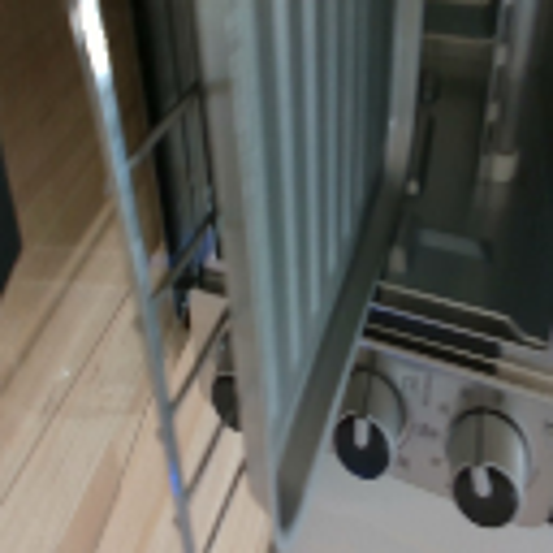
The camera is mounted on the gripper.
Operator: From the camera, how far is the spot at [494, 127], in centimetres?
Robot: 31.6 centimetres
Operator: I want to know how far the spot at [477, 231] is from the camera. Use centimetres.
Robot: 29.9 centimetres
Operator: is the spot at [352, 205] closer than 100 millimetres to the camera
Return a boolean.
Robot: false
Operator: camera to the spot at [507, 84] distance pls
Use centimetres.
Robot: 30.3 centimetres
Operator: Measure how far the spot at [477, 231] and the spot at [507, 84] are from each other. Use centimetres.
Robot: 6.5 centimetres
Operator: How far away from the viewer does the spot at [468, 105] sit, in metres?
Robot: 0.377 metres
